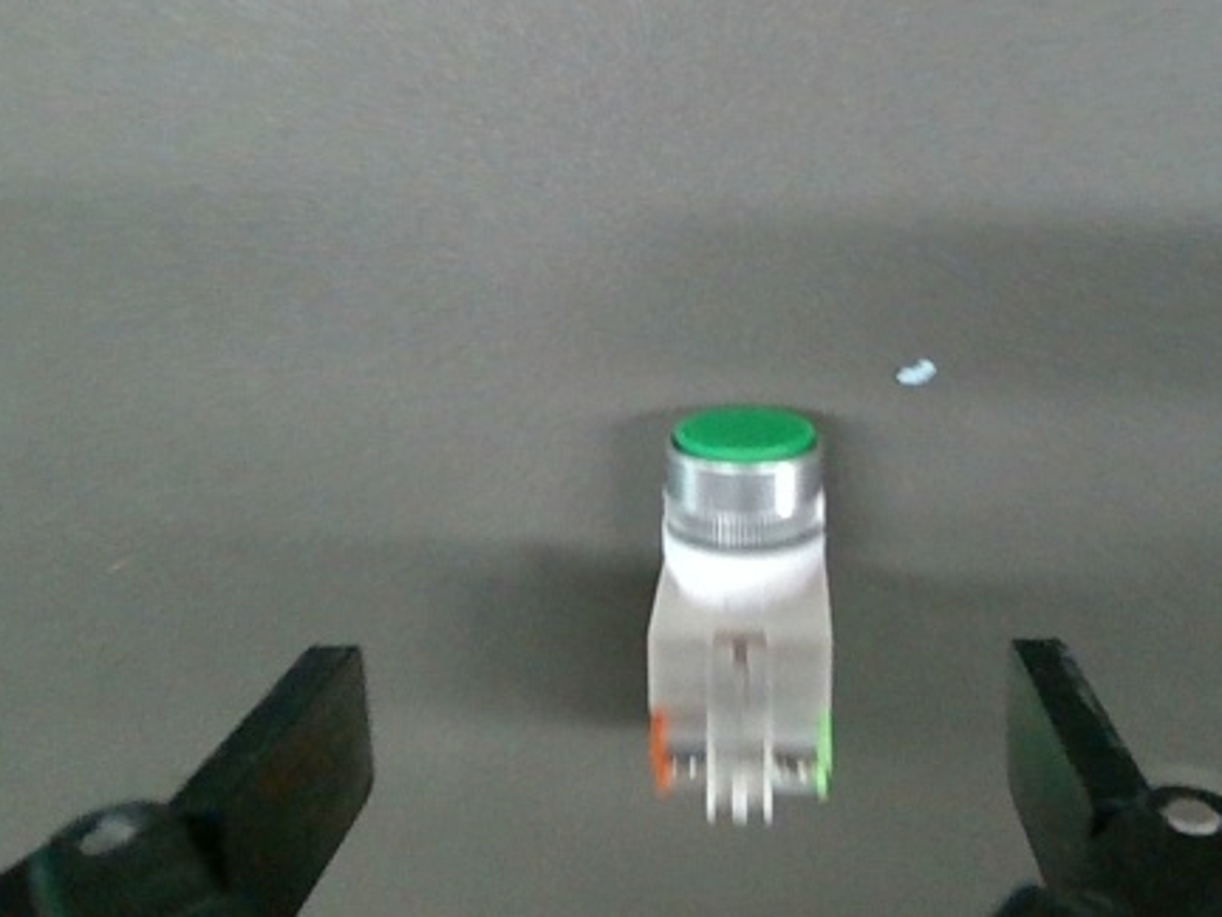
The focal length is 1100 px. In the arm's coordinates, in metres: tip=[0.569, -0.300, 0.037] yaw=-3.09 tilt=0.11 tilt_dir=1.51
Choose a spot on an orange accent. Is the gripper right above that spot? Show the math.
Orange accent: at (660, 728)
Going straight down, the gripper lands at: (699, 658)
Offset right in the picture ≈ -0.008 m
Offset up in the picture ≈ -0.013 m
Picture right, in the arm's axes = (cos(yaw), sin(yaw)) = (cos(-3.09), sin(-3.09)) = (-0.999, -0.052)
Picture up, in the arm's axes = (-sin(yaw), cos(yaw)) = (0.052, -0.999)
Move = offset right * picture right + offset up * picture up = -0.008 * (-0.999, -0.052) + (-0.013) * (0.052, -0.999) = (0.007, 0.013) m
New position = tip + move = (0.569, -0.300) + (0.007, 0.013) = (0.576, -0.287) m
Length of the move = sqrt(0.007^2 + 0.013^2) = 0.015 m
Lined up (within 0.02 m)? 0.015 < 0.02, so yes
